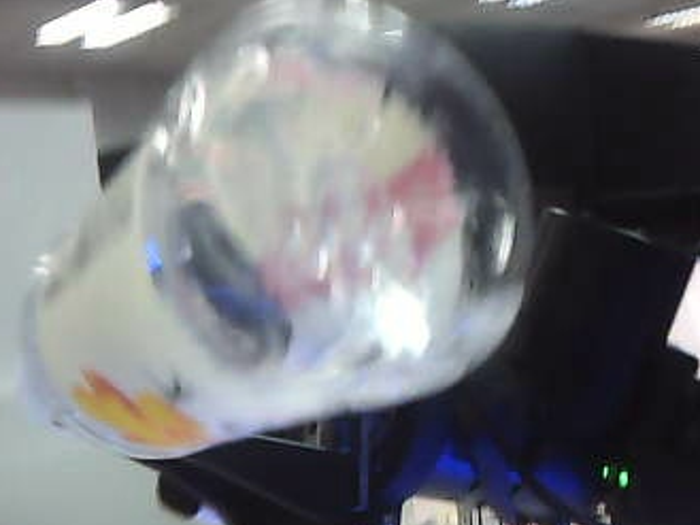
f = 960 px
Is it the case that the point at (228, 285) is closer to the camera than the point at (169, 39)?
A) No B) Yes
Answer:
B)
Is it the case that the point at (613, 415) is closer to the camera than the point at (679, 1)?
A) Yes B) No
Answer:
A)
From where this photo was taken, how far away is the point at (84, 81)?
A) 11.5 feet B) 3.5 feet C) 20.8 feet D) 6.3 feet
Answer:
C)
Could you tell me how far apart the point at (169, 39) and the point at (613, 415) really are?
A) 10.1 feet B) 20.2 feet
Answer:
B)
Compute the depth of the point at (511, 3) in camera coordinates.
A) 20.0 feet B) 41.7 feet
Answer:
A)
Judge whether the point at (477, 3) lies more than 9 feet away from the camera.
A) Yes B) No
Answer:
A)
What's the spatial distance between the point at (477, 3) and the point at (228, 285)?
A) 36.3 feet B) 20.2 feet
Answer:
B)
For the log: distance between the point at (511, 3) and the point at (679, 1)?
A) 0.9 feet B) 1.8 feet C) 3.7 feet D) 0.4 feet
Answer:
C)
